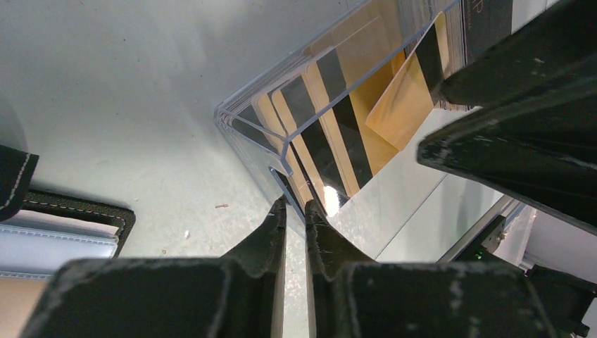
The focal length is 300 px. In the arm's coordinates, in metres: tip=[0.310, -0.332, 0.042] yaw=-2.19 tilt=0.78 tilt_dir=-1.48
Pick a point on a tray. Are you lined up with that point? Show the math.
Tray: pixel (232, 121)
Where the gripper would land if lowered vertically: (261, 183)
Gap right in the image ≈ -0.016 m
Gap up in the image ≈ 0.040 m
Image right, in the arm's axes = (cos(yaw), sin(yaw)) = (cos(-2.19), sin(-2.19)) = (-0.580, -0.814)
Image up, in the arm's axes = (-sin(yaw), cos(yaw)) = (0.814, -0.580)
Move = gap right × image right + gap up × image up = -0.016 × (-0.580, -0.814) + 0.040 × (0.814, -0.580) = (0.042, -0.010) m
Target = tip + move = (0.310, -0.332) + (0.042, -0.010) = (0.352, -0.342) m
Distance to move = √(0.042² + (-0.010)²) = 0.043 m
Lined up (within 0.02 m)? 0.043 ≥ 0.02, so no
